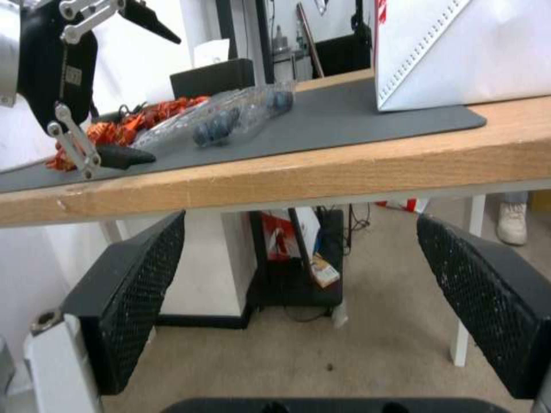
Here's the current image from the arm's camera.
Measured from the camera, the spot at pixel 191,73 is 79.5 cm away.
From the viewpoint of this photo, the spot at pixel 198,82 is 80.1 cm away.
The spot at pixel 28,23 and the spot at pixel 322,370 differ in depth, and the closer of them is the spot at pixel 28,23.
The spot at pixel 468,365 sits 94.8 cm from the camera.
The depth of the spot at pixel 197,18 is 94.6 cm.
